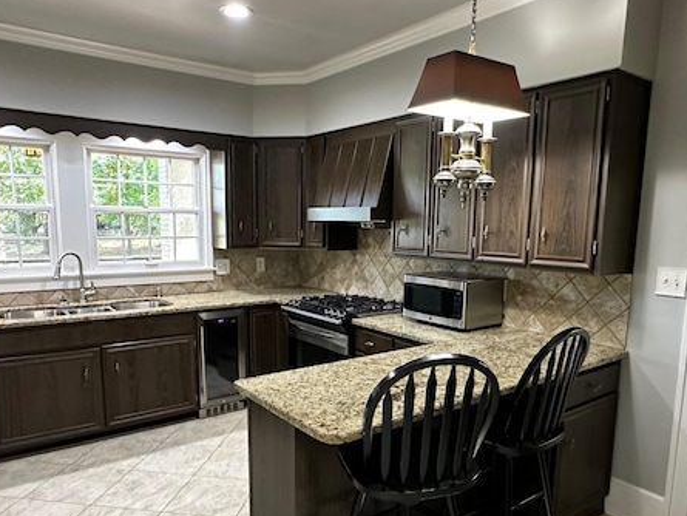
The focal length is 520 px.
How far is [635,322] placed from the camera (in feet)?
8.35

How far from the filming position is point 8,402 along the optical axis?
3157 mm

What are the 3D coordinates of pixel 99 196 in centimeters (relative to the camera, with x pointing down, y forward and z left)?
(-45, 401, 183)

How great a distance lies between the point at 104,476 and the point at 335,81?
10.2 feet

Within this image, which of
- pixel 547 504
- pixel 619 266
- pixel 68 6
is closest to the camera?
pixel 547 504

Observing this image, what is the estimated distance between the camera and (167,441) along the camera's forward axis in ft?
11.5

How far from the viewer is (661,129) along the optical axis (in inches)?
97.3

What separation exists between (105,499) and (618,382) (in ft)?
9.04

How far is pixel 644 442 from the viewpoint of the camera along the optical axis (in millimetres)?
2516

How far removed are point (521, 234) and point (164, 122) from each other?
9.18 ft

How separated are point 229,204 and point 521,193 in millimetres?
2451

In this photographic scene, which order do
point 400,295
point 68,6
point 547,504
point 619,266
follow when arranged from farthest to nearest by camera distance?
point 400,295, point 68,6, point 619,266, point 547,504

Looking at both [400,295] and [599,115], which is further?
[400,295]

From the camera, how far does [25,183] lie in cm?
374

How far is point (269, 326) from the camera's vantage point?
4.12m

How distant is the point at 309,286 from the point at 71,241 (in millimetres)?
1964

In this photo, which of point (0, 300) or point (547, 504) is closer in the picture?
point (547, 504)

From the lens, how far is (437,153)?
3181 mm

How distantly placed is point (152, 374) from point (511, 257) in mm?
2550

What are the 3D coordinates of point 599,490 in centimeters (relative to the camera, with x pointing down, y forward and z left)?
(120, 259, -132)

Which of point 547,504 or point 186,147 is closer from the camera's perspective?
point 547,504

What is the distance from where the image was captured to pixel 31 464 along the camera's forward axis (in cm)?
315

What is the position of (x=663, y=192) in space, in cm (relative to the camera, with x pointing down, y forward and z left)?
(-30, 246, -150)
